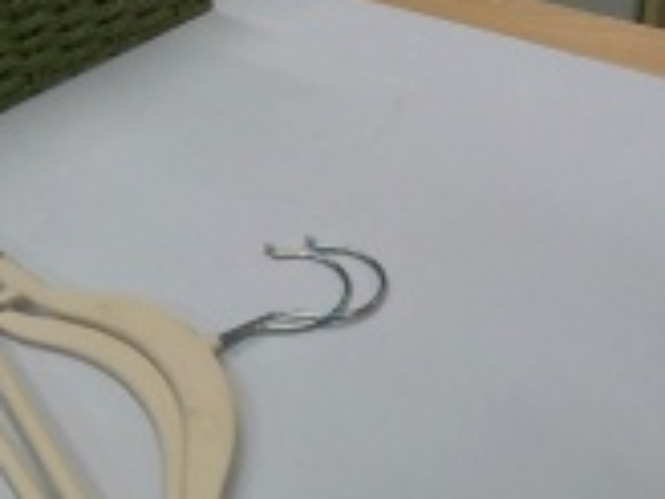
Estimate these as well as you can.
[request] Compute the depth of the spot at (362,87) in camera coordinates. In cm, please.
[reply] Depth: 47.8 cm.
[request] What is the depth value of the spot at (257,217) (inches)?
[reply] It's roughly 15.4 in from the lens.
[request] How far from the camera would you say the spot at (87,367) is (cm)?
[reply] The depth is 32.2 cm.
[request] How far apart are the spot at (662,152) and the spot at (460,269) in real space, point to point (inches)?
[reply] 4.9 in or so.
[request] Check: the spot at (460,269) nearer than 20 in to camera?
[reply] Yes
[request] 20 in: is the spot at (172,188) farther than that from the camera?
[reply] No
